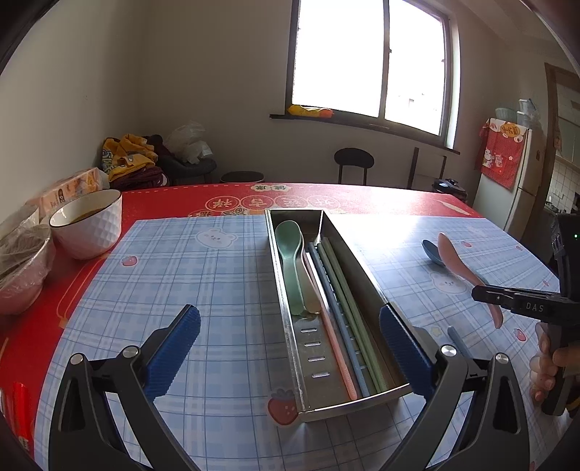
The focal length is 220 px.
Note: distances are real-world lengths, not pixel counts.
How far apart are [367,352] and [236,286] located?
15.3 cm

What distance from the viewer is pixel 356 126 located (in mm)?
1197

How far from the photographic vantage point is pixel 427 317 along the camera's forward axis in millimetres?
207

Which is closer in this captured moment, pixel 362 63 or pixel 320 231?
pixel 320 231

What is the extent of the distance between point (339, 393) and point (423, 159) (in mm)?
1730

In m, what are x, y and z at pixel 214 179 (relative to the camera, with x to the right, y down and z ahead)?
(-0.426, -0.356, 1.208)

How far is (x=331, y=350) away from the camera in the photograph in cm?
17.7

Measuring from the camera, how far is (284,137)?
3.850 ft

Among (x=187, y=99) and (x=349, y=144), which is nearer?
(x=187, y=99)

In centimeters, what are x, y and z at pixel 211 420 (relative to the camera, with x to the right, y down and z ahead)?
(-5.4, 12.7, 11.3)

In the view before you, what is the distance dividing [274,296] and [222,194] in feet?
1.115

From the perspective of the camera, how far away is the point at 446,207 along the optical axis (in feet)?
1.832

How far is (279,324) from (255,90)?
1231 mm

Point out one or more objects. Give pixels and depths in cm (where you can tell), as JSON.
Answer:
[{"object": "stool", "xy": [353, 163], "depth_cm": 123.4}, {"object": "long steel utensil tray", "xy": [366, 286], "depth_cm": 20.8}, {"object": "plastic-covered bowl", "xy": [24, 268]}, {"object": "green spoon", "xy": [290, 254], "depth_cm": 27.1}, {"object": "blue spoon", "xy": [431, 250], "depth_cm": 30.4}, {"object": "white bowl", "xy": [89, 225]}]

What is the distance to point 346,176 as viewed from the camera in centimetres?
130.9

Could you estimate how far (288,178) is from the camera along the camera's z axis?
1.292 metres

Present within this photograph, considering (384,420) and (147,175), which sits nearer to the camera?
(384,420)

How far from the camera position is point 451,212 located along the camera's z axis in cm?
52.6
